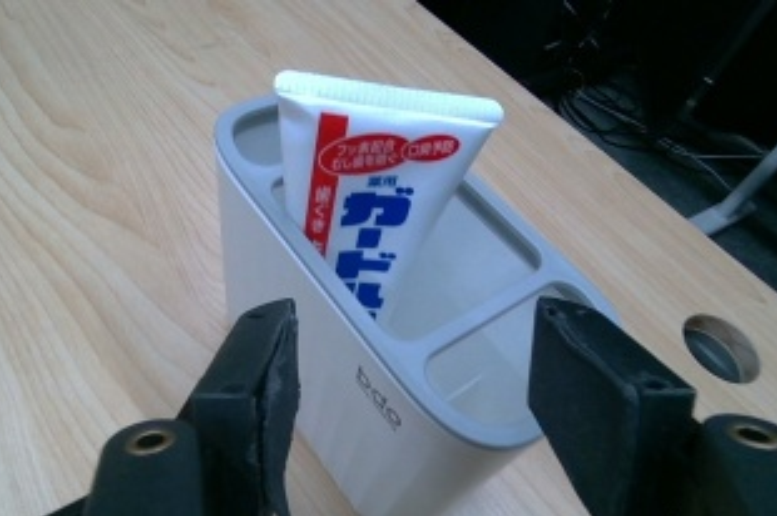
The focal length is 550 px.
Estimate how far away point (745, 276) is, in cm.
38.0
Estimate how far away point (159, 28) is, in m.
0.42
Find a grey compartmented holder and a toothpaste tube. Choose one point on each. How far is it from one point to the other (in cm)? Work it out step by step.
Grey compartmented holder: pixel (417, 422), depth ~ 14.6 cm
Toothpaste tube: pixel (384, 144), depth ~ 14.4 cm
Offset across the image ~ 7.5 cm
Depth offset = 14.6 - 14.4 = 0.2 cm
Distance = sqrt(offset across the image**2 + depth offset**2) = sqrt(7.5**2 + 0.2**2) = 7.5 cm
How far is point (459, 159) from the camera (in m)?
0.15
